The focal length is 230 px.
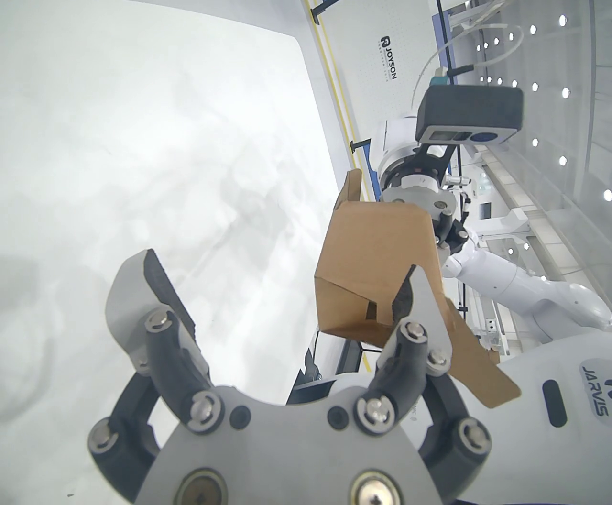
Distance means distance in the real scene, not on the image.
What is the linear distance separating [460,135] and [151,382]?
0.24 m

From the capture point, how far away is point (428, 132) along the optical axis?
0.17m

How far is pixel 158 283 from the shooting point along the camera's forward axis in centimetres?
9.7

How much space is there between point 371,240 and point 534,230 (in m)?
6.05

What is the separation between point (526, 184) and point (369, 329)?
21.903ft

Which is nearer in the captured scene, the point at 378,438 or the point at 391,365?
the point at 378,438

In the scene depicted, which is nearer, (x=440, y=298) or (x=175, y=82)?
(x=440, y=298)

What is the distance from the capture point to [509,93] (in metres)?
0.14

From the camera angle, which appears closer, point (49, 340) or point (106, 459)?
point (106, 459)

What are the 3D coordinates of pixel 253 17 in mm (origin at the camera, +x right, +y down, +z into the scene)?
(-254, -1572, 1402)

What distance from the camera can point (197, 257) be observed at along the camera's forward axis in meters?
0.28

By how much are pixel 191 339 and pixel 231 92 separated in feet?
1.25

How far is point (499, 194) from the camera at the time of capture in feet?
15.74

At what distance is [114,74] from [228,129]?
15.0 centimetres

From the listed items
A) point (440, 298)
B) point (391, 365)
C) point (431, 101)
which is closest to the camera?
point (391, 365)

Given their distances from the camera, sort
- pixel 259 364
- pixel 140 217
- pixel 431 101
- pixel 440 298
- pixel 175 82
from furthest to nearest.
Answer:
pixel 259 364 → pixel 175 82 → pixel 140 217 → pixel 431 101 → pixel 440 298

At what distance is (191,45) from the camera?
0.915ft

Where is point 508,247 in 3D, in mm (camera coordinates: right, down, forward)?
(4536, -185, 4557)

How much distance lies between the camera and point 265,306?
1.260 ft

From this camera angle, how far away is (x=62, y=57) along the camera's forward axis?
166 mm

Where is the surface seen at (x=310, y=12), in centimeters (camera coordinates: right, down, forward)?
(18.4, -254.4, 221.4)

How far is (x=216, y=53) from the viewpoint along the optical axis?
1.032 ft

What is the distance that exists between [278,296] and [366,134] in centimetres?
293.8
